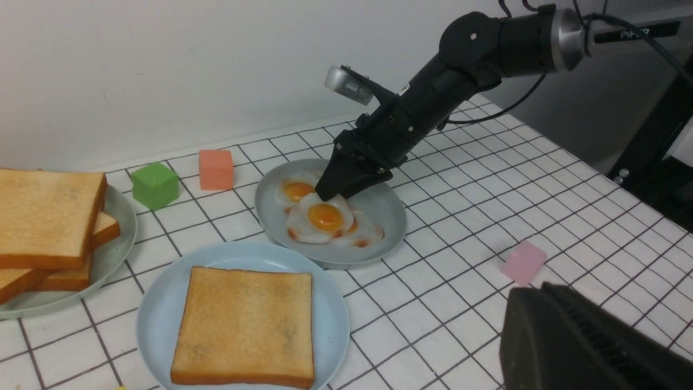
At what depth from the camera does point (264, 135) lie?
706mm

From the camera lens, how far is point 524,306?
4.12 inches

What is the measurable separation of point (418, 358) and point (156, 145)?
0.404 meters

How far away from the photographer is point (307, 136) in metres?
0.727

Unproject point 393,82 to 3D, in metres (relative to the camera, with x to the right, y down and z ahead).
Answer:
(0.074, -0.199, 0.816)

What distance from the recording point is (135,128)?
57.9 cm

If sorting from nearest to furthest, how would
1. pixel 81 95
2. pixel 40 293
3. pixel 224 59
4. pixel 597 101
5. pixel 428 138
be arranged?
pixel 40 293, pixel 81 95, pixel 224 59, pixel 428 138, pixel 597 101

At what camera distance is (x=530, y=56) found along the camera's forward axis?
0.454 m

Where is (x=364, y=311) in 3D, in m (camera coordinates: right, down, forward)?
(0.015, 0.113, 0.501)

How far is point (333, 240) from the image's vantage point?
0.561 m

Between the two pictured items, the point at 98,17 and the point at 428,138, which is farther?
the point at 428,138

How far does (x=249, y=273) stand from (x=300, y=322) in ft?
0.243

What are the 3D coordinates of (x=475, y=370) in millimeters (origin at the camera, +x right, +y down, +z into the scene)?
(121, 164, 475)

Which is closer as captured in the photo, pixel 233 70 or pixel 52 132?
pixel 52 132

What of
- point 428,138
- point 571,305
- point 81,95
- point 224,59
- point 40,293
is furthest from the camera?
point 428,138

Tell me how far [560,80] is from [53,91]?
1.039m

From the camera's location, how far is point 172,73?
563 mm

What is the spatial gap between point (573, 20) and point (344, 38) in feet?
1.091

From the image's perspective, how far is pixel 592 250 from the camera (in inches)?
26.18

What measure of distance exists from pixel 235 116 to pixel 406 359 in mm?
386

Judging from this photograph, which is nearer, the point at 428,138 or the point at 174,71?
the point at 174,71

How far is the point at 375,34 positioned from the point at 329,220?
31.2 centimetres

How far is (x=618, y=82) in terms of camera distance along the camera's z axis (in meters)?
1.326
